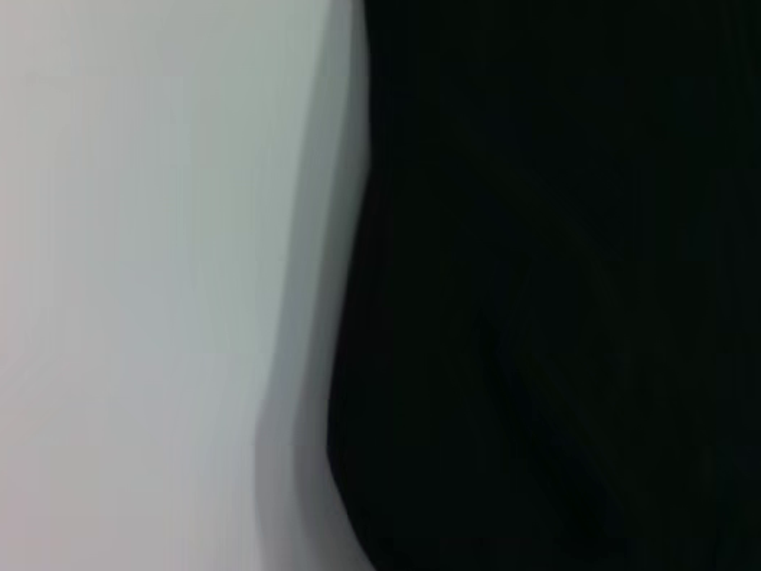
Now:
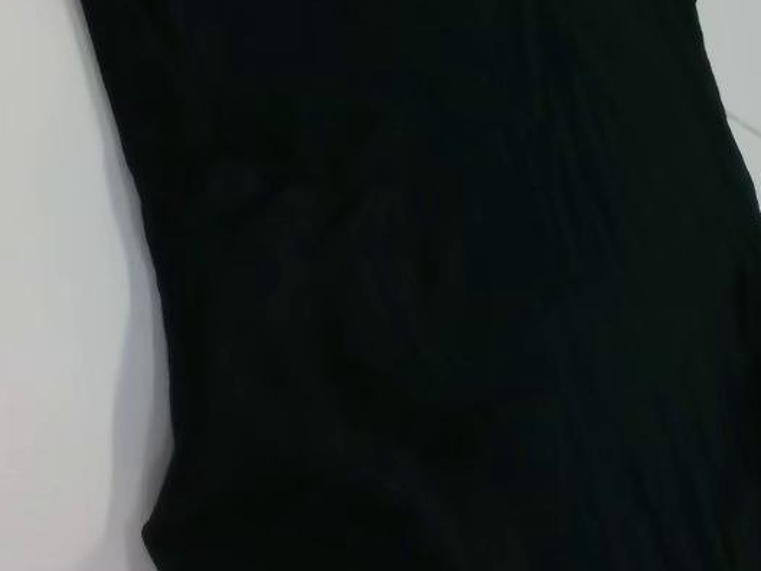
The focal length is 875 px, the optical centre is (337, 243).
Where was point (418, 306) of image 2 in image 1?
[598, 78]
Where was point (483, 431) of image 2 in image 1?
[647, 217]
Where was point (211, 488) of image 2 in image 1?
[397, 189]
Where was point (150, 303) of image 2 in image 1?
[347, 4]
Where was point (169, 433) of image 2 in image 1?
[358, 134]
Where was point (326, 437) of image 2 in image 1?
[504, 175]
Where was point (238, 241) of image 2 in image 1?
out of view
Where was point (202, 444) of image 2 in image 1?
[391, 147]
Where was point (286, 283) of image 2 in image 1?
[477, 15]
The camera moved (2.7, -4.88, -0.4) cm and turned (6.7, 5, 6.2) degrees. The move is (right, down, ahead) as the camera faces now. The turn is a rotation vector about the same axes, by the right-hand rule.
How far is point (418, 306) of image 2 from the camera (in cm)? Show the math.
Same point in image 1: (598, 78)
Lens distortion: small
With the camera's turn undone = (598, 78) rotated by (-6.7, -5, -6.2) degrees = (500, 162)
Parallax in y = 162 - 306 = -144 px
Pixels from centre = 162 - 243 = -81 px
Depth = (focal length × move down - pixels from centre × move ahead) / parallax = (875 × (-4.88) - (-81) × (-0.4)) / (-144) = (-4270 - 32.4) / (-144) = -4302.4 / (-144) = 29.9 cm
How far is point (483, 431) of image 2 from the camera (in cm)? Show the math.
Same point in image 1: (647, 217)
Lens distortion: small
With the camera's turn undone = (647, 217) rotated by (-6.7, -5, -6.2) degrees = (565, 290)
Parallax in y = 290 - 431 = -141 px
Pixels from centre = 290 - 243 = 47 px
Depth = (focal length × move down - pixels from centre × move ahead) / parallax = (875 × (-4.88) - 47 × (-0.4)) / (-141) = (-4270 - (-18.8)) / (-141) = -4251.2 / (-141) = 30.2 cm
